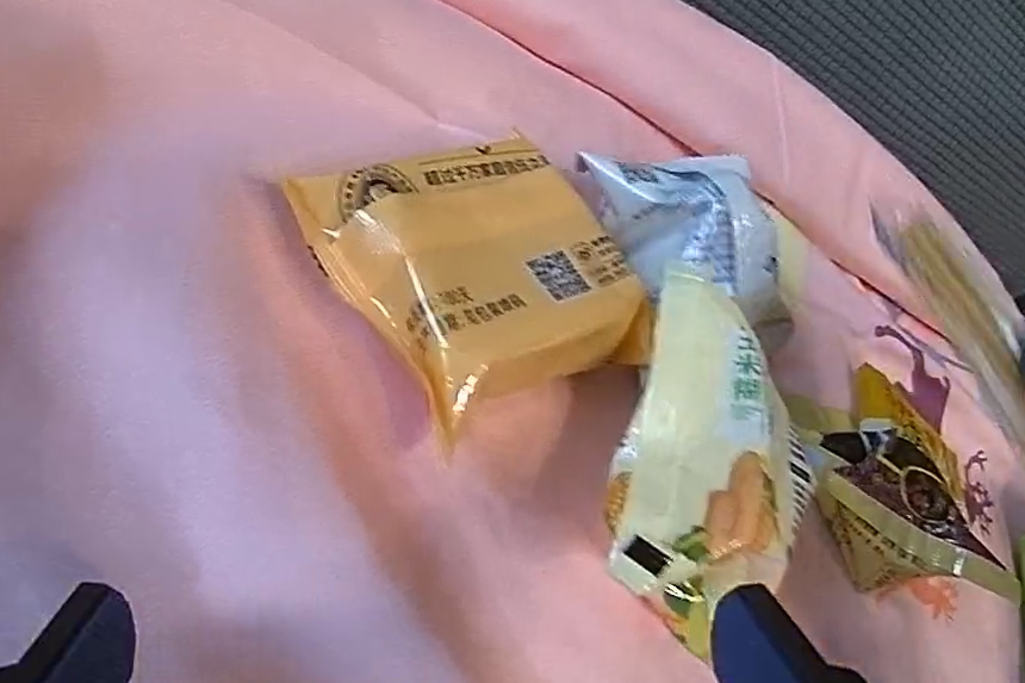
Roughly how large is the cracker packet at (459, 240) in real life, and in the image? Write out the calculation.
Actual size ≈ 6.3 cm
Edges: (405, 159), (551, 378)
Apparent size = √((551 - 405)² + (378 - 159)²) = 263 px
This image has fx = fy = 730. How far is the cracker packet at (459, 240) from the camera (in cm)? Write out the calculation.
Distance = focal length × actual size / apparent size = 730 × 6.3 / 263 = 17.5 cm
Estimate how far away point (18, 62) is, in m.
0.148
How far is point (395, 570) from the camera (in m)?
0.146
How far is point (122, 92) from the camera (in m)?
0.170
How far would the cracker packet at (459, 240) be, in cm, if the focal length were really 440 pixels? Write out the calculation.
Distance = focal length × actual size / apparent size = 440 × 6.3 / 263 = 10.5 cm
